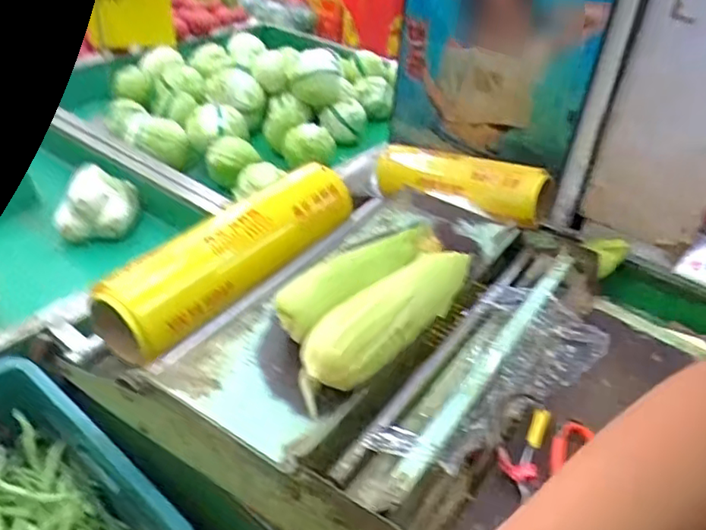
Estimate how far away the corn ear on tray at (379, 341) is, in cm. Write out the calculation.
Opposite edges: (301, 390), (468, 254)
Actual size ≈ 21.8 cm
Size in pixels = √((468 - 301)² + (390 - 254)²) = 215 px
Focal length ≈ 600 px
Distance = focal length · actual size / size in pixels = 600 · 21.8 / 215 = 60.8 cm
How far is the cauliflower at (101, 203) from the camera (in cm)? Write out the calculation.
Opposite edges: (103, 169), (67, 241)
Actual size ≈ 15.9 cm
Size in pixels = √((103 - 67)² + (241 - 169)²) = 80 px
Distance = focal length · actual size / size in pixels = 600 · 15.9 / 80 = 119.2 cm
